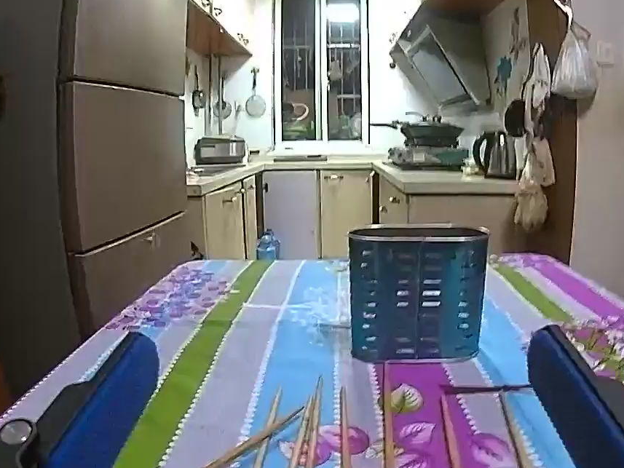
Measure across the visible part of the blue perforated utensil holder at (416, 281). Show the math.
Physical size ≈ 14.5 cm
Edges: (350, 293), (483, 293)
Size in pixels = 483 - 350 = 133 px
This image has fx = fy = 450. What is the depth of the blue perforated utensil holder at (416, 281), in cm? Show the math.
Distance from the camera = focal length * physical size / size in pixels = 450 * 14.5 / 133 = 49.1 cm
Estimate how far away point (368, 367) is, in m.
0.461
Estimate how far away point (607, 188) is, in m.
1.450
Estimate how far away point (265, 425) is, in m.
0.354
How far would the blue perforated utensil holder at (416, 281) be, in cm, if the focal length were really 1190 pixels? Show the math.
Distance from the camera = focal length * physical size / size in pixels = 1190 * 14.5 / 133 = 129.7 cm
